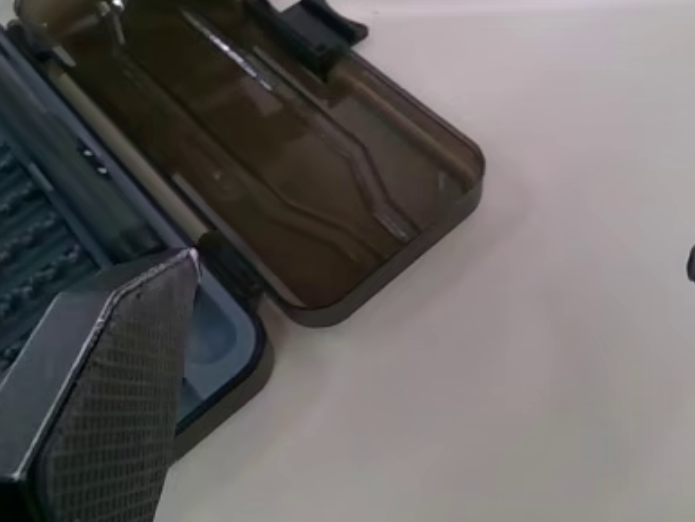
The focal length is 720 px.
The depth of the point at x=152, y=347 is 8.4 cm.
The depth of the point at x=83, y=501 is 6.5 cm.
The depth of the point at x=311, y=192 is 23.8 cm.
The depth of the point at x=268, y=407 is 21.0 cm.
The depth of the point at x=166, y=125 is 26.4 cm.
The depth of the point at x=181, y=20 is 29.0 cm.
